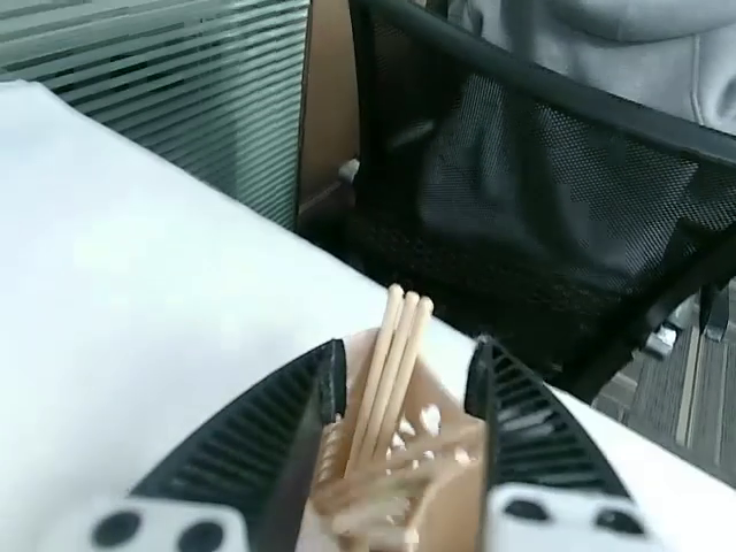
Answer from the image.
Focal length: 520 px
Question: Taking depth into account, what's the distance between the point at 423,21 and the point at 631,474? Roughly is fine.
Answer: 46 centimetres.

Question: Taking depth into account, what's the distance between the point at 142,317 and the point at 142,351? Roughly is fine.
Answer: 3 centimetres.

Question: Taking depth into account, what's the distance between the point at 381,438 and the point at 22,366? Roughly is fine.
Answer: 27 centimetres.

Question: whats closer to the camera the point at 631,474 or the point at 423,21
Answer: The point at 631,474.

